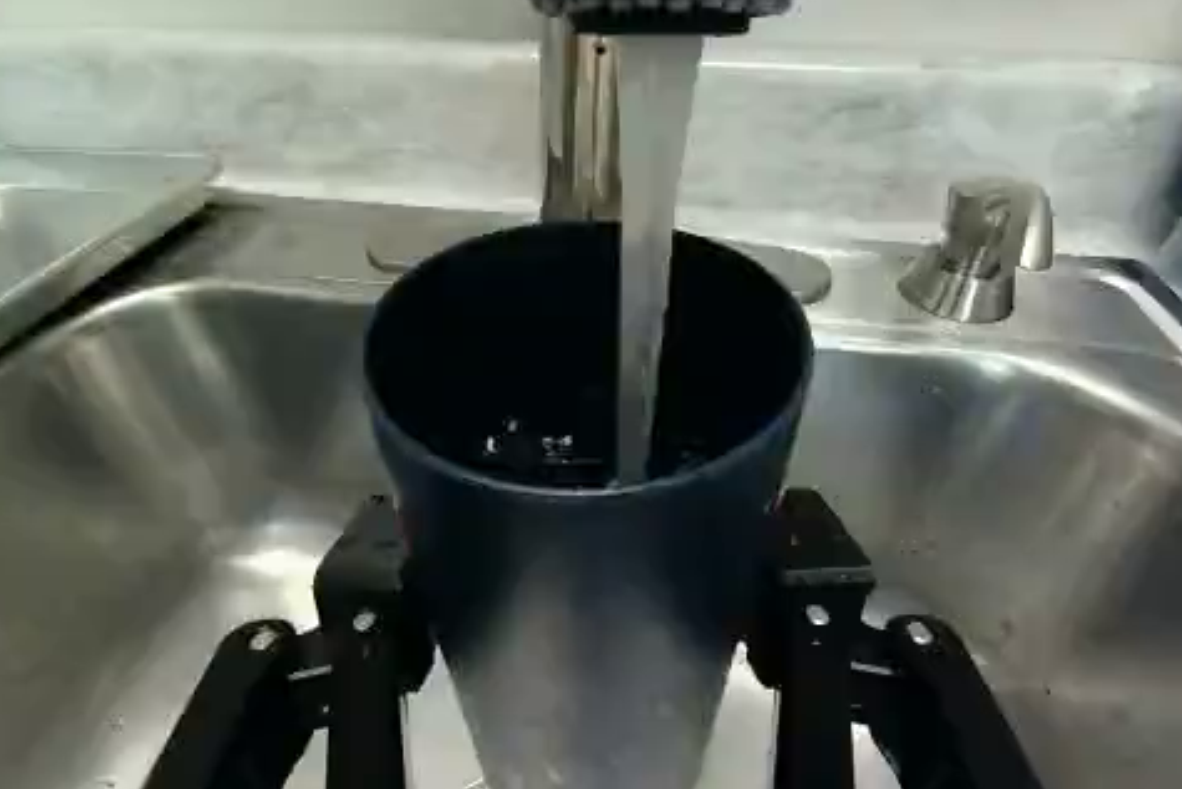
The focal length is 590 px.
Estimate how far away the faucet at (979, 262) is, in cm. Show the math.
Actual size ~ 7.0 cm
Opposite edges: (951, 316), (1023, 182)
Size in the image = sqrt((1023 - 951)**2 + (316 - 182)**2) = 152 px
Distance from the camera = focal length * actual size / size in the image = 590 * 7.0 / 152 = 27.2 cm
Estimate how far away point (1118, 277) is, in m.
0.327
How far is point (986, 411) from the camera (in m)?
0.286
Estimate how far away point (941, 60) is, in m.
0.328
